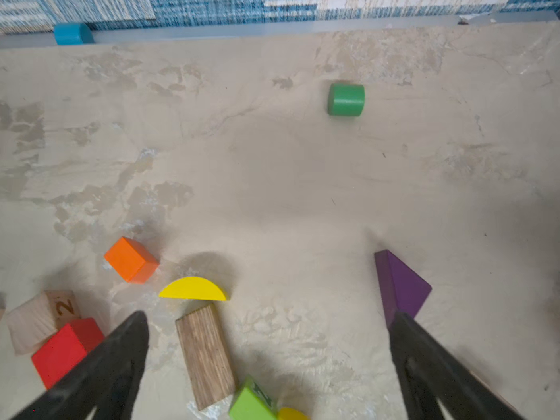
Question: Find: distance between gripper tips and the purple brick.
a) 5.9 inches b) 2.6 inches c) 3.9 inches
Answer: a

